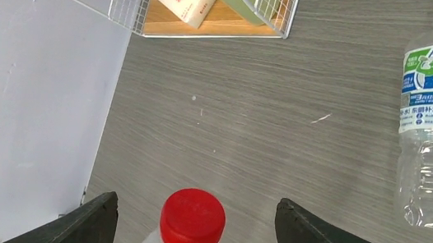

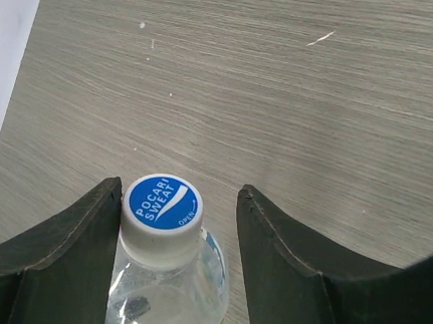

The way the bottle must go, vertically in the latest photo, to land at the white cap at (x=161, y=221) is up.
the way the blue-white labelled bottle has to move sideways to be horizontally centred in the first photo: left.
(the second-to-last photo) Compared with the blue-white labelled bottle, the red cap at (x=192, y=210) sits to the left in the photo.
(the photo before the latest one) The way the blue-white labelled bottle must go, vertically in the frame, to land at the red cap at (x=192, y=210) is down.
